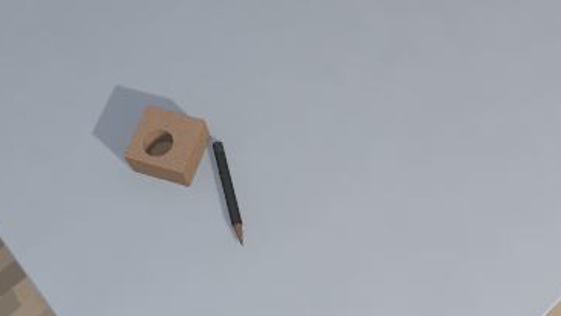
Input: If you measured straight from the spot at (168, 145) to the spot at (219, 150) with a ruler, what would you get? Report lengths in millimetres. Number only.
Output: 55
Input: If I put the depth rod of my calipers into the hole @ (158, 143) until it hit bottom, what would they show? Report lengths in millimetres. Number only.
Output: 28
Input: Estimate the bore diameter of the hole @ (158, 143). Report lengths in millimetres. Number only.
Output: 31
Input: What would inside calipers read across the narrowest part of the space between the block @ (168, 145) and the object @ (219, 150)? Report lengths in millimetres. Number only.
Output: 7
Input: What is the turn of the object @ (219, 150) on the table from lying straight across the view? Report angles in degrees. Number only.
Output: 75
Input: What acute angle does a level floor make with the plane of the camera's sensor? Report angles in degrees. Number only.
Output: 26
